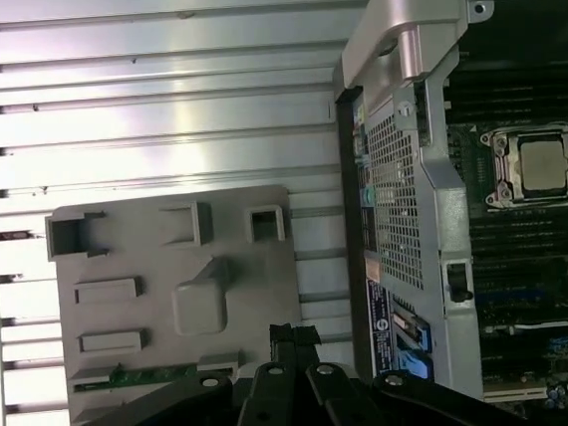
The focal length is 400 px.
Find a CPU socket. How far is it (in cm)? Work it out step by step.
Location: (539, 159)
Opposite edges: (534, 126), (537, 206)
Apparent size = √((537 − 534)² + (206 − 126)²) = 80 px
Real size ≈ 7.3 cm
Depth = focal length × real size ÷ apparent size = 400 × 7.3 ÷ 80 = 36.5 cm
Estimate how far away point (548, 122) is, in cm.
35.6
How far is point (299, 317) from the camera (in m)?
0.36
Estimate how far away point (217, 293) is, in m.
0.22
